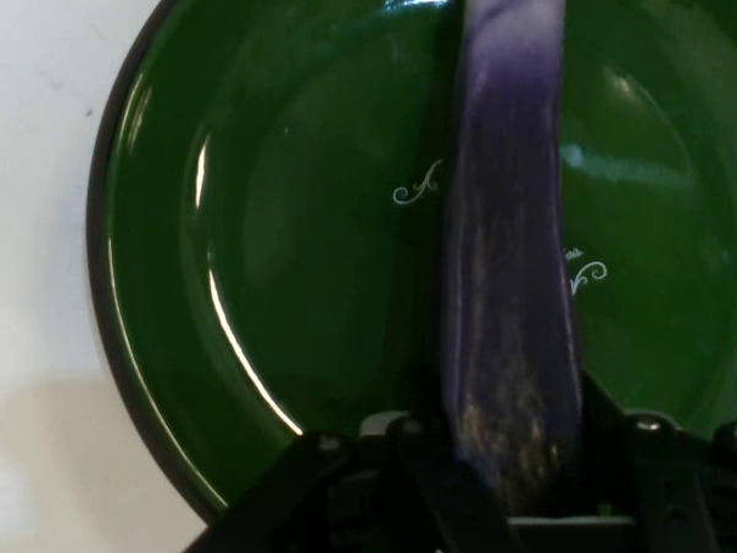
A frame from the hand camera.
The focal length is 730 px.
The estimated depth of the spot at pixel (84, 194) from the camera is 22.7 centimetres.
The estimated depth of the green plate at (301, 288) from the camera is 22.2 centimetres.
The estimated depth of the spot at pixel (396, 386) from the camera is 21.9 centimetres.
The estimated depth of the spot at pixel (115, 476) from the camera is 21.1 centimetres.
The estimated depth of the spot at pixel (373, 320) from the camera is 22.2 centimetres.
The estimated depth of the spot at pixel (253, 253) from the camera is 22.2 centimetres.
